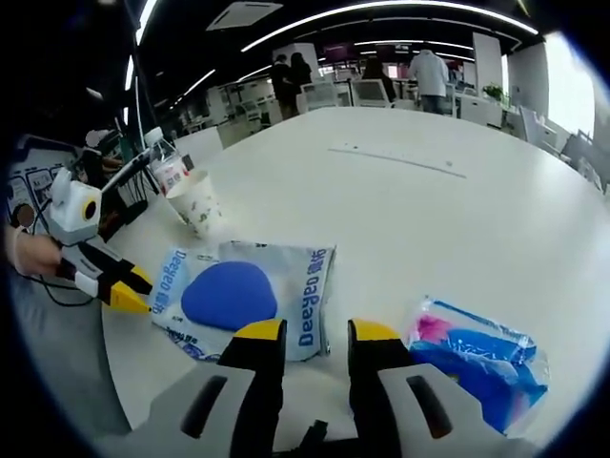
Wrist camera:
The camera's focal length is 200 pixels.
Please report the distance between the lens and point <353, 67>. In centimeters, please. Its depth is about 242.2 cm.
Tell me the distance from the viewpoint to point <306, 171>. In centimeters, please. Estimated at 35.5 cm.
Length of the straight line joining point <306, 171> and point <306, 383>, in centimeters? That's roughly 32.5 cm.
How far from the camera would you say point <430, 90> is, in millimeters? Close to 1657 mm.
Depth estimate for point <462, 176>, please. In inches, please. Estimated at 10.5 in.
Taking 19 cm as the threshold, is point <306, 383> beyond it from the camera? no
